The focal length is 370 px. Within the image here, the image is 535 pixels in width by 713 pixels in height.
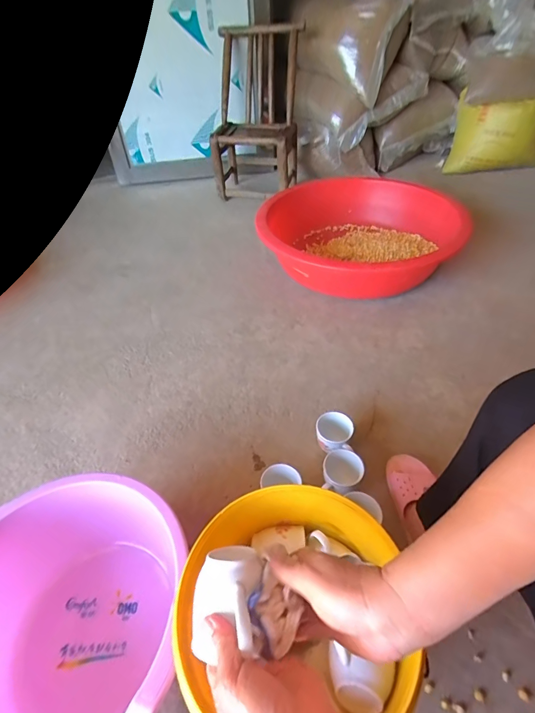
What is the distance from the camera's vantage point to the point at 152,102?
1623mm

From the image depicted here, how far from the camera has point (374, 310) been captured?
1.148 m

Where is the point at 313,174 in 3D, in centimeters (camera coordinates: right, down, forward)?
(23.4, -92.6, 186.1)

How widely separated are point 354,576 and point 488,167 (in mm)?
2163

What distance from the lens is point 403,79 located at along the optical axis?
1450 mm

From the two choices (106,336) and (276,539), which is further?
(106,336)

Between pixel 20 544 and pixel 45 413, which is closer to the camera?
pixel 20 544

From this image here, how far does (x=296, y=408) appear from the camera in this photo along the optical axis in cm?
87.9

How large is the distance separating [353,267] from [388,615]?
87.2 cm

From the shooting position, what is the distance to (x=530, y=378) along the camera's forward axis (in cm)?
37.2

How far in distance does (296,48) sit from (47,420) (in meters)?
1.575

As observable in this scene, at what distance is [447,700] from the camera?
515mm

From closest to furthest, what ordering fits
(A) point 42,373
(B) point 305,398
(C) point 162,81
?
(B) point 305,398 → (A) point 42,373 → (C) point 162,81

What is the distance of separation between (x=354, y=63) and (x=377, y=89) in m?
0.134

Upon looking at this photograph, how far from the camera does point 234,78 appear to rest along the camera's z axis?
5.232ft

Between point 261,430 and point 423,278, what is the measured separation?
2.257ft

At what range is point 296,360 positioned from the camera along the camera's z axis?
994mm

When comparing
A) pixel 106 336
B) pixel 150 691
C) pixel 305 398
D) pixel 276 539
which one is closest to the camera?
pixel 150 691

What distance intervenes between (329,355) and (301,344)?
0.288ft

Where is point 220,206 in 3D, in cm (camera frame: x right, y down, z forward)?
(-21.6, -69.0, 167.8)

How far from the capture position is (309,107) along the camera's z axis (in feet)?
5.390

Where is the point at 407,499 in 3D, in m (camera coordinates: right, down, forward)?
(0.254, 0.259, 0.663)
